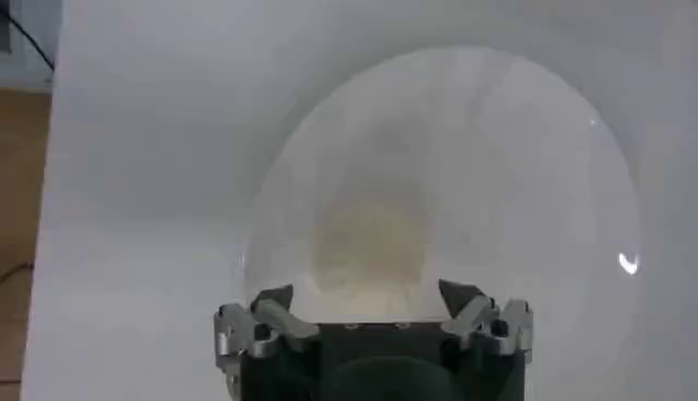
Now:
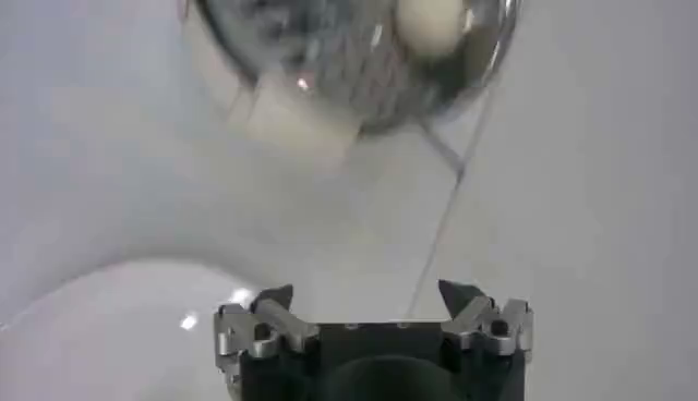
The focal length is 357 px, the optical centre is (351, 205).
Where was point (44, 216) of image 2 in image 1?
[263, 20]
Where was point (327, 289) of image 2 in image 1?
[653, 90]
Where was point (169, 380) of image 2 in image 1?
[471, 248]
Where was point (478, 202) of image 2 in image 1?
out of view
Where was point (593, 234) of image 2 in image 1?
out of view
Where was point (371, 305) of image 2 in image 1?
out of view
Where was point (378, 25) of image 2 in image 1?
out of view
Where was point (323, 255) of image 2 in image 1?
[641, 34]
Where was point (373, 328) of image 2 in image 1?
on the gripper
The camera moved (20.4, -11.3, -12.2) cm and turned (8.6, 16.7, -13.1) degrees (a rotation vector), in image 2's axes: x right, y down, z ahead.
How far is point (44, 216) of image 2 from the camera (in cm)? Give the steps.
Same point in image 1: (263, 20)
Lens distortion: small
Without the rotation = (263, 20) rotated by (-8.6, -16.7, 13.1) degrees = (195, 42)
Parallax in y = 42 - 216 = -174 px
Pixels from centre = 42 - 205 = -163 px
Depth = (focal length * move down - pixels from centre * move ahead) / parallax = (357 * (-11.3) - (-163) * (-12.2)) / (-174) = (-4034.1 - 1988.6) / (-174) = -6022.7 / (-174) = 34.6 cm
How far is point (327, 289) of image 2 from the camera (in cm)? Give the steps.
Same point in image 1: (653, 90)
Lens distortion: small
Without the rotation = (653, 90) rotated by (-8.6, -16.7, 13.1) degrees = (511, 208)
Parallax in x = 511 - 327 = 184 px
Pixels from centre = 511 - 351 = 160 px
Depth = (focal length * move right - pixels from centre * move ahead) / parallax = (357 * 20.4 - 160 * (-12.2)) / 184 = (7282.8 - (-1952)) / 184 = 9234.8 / 184 = 50.2 cm
